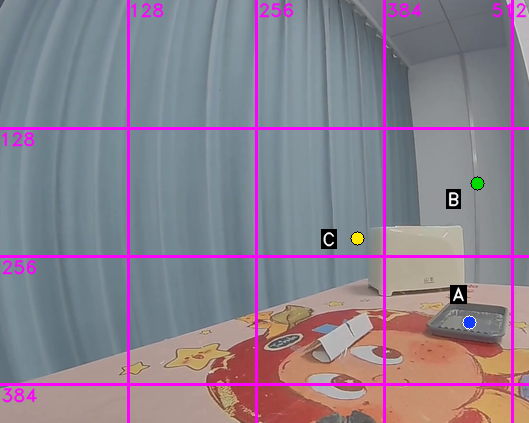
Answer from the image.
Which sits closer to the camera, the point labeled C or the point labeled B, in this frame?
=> the point labeled C
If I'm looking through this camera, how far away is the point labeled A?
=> ~293 millimetres
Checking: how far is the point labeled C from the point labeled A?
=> ~1410 millimetres
